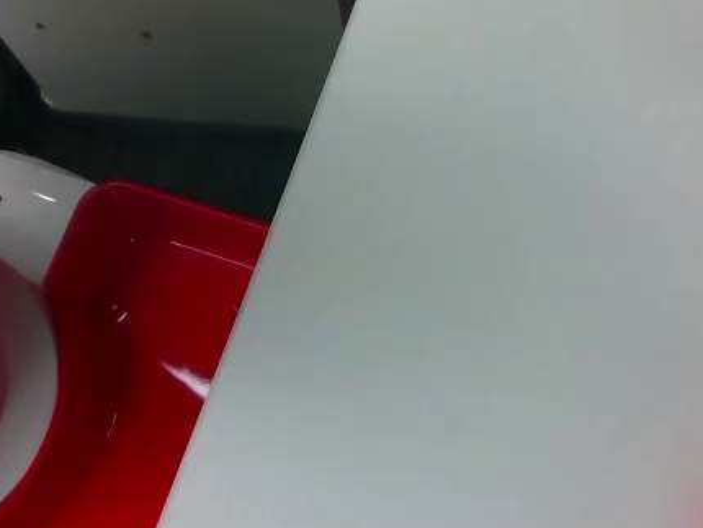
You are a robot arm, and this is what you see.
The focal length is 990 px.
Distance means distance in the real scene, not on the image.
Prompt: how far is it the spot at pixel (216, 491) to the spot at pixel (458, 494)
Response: 4.9 cm

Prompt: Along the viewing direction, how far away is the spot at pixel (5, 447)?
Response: 64.0 cm

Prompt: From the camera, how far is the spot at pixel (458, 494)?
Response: 19.7 cm

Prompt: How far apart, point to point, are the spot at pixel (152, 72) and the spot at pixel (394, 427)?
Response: 78.9 cm

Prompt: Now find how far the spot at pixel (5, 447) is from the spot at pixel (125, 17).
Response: 39.0 cm

